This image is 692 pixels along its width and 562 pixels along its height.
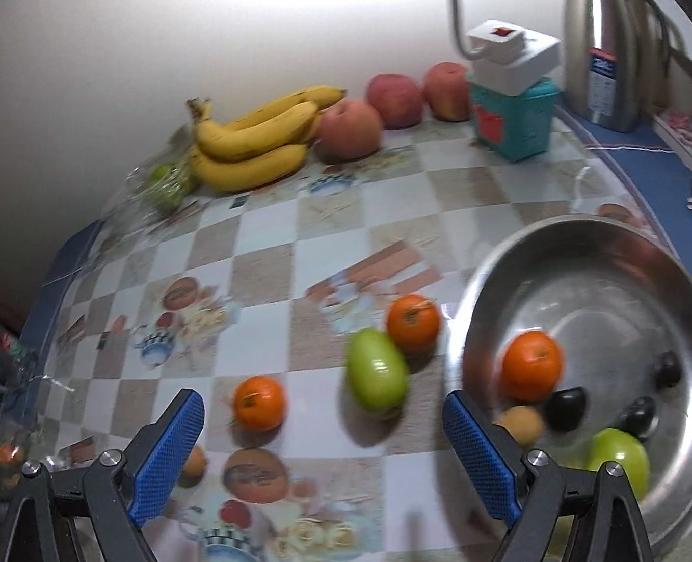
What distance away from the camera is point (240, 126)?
0.35 meters

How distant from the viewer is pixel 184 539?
0.477 ft

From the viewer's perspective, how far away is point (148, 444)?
6.6 centimetres

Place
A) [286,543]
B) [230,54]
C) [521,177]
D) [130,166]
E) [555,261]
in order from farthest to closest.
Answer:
[130,166], [230,54], [521,177], [555,261], [286,543]

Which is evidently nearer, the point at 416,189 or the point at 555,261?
the point at 555,261

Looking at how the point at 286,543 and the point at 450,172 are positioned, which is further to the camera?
the point at 450,172

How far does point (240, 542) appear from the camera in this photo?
14.2 cm

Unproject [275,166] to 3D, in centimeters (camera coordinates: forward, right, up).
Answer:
(33.6, -7.8, 13.2)

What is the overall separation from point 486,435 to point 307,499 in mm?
133

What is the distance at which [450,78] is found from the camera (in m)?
0.30

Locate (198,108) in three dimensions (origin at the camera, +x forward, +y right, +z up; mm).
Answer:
(340, -190, 237)

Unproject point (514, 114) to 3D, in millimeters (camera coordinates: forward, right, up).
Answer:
(229, 158, 156)

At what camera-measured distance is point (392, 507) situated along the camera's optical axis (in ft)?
0.47

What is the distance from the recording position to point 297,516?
0.15 metres

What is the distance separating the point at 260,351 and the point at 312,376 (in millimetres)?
49

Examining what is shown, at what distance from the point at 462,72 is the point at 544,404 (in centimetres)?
35.5

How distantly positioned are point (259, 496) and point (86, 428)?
0.23 meters

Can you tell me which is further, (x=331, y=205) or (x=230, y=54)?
(x=230, y=54)

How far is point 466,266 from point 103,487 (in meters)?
0.24

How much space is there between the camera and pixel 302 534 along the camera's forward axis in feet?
0.47

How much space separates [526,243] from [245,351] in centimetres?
22.0

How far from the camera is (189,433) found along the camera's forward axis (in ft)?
0.28

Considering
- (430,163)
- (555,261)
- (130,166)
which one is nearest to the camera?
(555,261)
